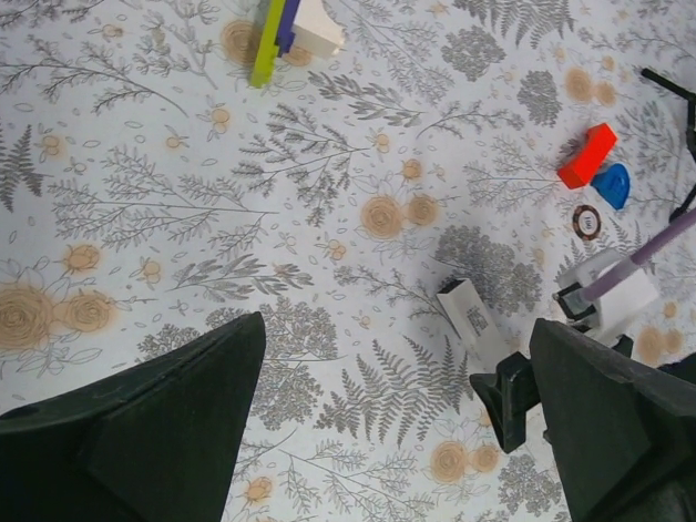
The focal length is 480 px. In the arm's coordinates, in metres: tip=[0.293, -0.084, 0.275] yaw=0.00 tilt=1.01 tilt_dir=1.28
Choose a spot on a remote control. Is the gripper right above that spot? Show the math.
Remote control: at (472, 321)
Spot straight below the gripper: (268, 316)
Error right in the image ≈ 0.185 m
Error up in the image ≈ -0.007 m
Image right, in the arm's axes = (cos(yaw), sin(yaw)) = (cos(0.00), sin(0.00)) = (1.000, 0.000)
Image up, in the arm's axes = (-sin(yaw), cos(yaw)) = (0.000, 1.000)
Move = error right × image right + error up × image up = 0.185 × (1.000, 0.000) + (-0.007) × (0.000, 1.000) = (0.185, -0.007) m
Goal = tip + move = (0.293, -0.084) + (0.185, -0.007) = (0.478, -0.091) m
Length of the move = √(0.185² + (-0.007)²) = 0.185 m
Lined up (within 0.02 m)? 0.185 ≥ 0.02, so no
